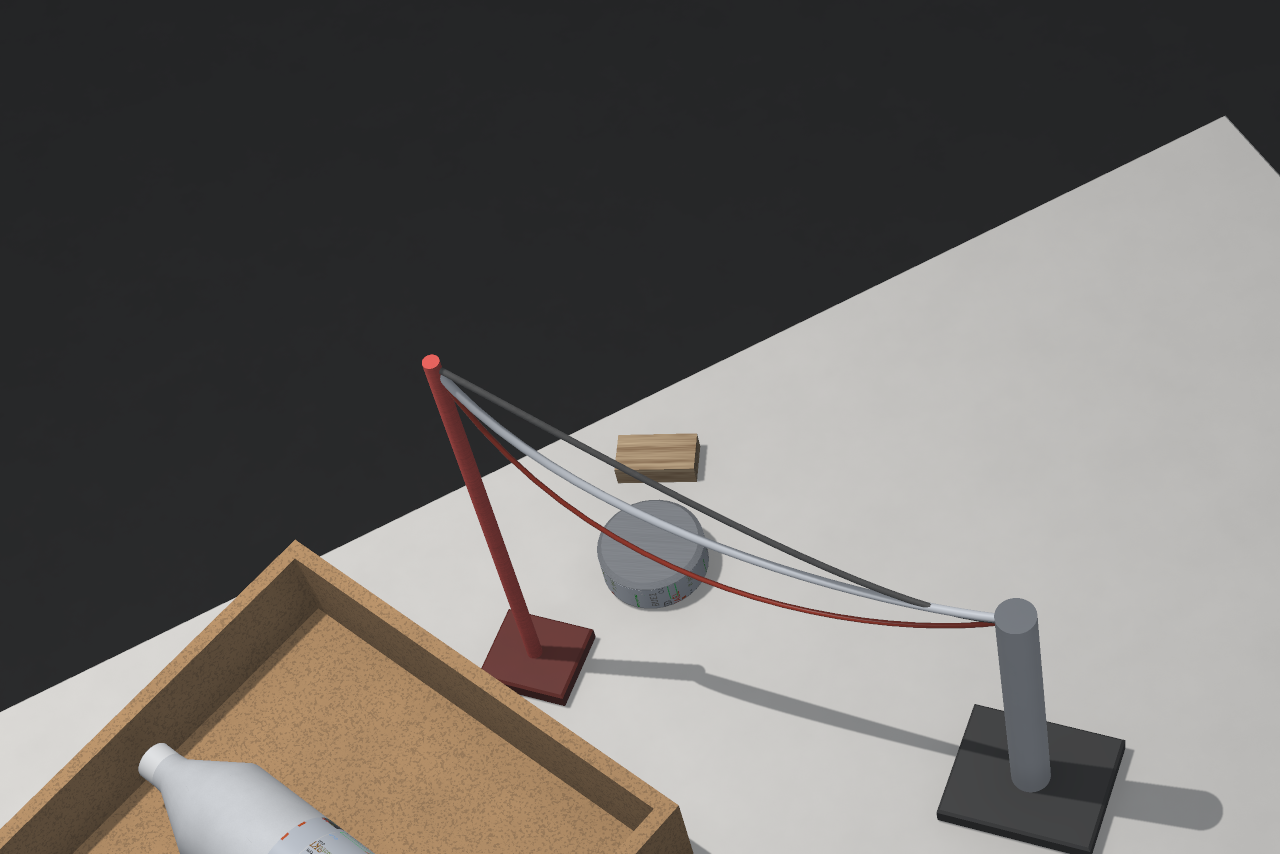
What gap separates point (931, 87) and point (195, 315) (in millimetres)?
1014

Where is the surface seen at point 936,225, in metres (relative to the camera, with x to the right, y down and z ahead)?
(0.376, -0.256, 3.494)

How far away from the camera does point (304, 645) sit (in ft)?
7.163

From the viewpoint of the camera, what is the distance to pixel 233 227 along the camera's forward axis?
3689mm

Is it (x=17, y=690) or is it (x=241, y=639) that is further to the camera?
(x=17, y=690)

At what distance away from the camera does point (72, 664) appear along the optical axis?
10.835 feet

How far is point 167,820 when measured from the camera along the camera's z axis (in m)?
2.107

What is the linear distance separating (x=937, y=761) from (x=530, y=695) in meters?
0.318

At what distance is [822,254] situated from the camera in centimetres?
349.6

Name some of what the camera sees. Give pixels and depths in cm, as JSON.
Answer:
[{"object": "can", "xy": [643, 573], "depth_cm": 213.3}]

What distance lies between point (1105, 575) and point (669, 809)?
15.70 inches

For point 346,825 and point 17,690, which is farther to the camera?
point 17,690

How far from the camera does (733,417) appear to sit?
2.254 meters

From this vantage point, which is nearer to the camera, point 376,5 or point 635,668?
point 635,668

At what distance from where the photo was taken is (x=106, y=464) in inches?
136.97

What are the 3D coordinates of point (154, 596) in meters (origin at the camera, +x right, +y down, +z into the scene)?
(-0.590, 0.206, 3.343)

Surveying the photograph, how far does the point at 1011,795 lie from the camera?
78.37 inches

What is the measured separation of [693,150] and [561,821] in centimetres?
172.4
